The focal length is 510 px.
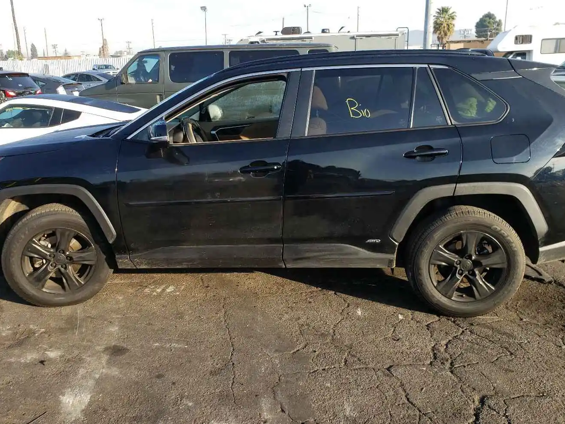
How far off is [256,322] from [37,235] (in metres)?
1.77

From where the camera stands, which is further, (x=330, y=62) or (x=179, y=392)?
(x=330, y=62)

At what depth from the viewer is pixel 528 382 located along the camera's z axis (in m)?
2.98

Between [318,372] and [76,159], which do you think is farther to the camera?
[76,159]

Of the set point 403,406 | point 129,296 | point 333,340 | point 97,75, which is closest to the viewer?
point 403,406

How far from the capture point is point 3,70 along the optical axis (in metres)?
14.1

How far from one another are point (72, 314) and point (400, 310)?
2.50 metres

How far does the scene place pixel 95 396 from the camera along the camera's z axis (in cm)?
294

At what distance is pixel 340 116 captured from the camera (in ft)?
12.1

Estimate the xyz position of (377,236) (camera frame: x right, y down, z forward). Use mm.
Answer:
(679, 174, 3672)

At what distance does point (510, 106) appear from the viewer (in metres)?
3.58

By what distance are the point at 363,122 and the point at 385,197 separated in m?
0.56

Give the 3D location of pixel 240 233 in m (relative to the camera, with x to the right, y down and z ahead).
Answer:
(-0.31, 0.15, 3.72)

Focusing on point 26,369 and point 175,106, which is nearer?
point 26,369

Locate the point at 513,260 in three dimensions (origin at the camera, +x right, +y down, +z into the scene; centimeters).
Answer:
(162, 34, 360)

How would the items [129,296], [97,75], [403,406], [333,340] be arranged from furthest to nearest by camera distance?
[97,75], [129,296], [333,340], [403,406]

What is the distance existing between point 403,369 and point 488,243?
3.85 ft

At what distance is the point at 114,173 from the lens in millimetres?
3670

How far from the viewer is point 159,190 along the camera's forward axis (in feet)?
12.0

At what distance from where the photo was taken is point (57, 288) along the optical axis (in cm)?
399

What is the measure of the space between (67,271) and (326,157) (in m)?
2.15

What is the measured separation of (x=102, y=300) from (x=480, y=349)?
9.40 feet

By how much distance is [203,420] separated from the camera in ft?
8.93
